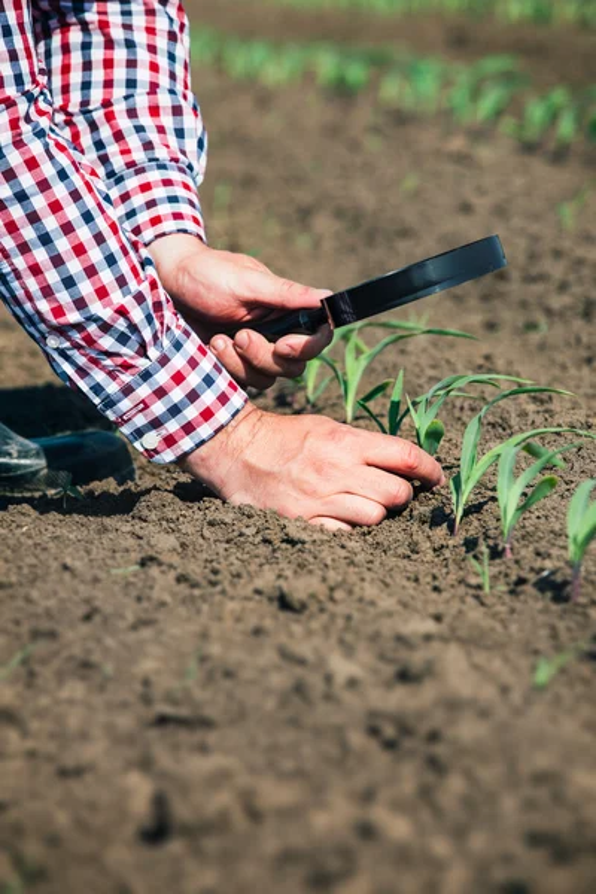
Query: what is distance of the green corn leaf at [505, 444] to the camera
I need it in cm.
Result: 80.2cm.
